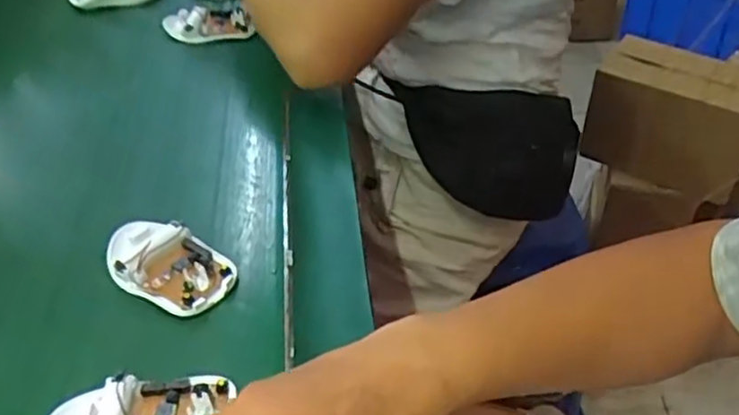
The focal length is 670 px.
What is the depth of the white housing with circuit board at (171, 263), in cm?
45.6
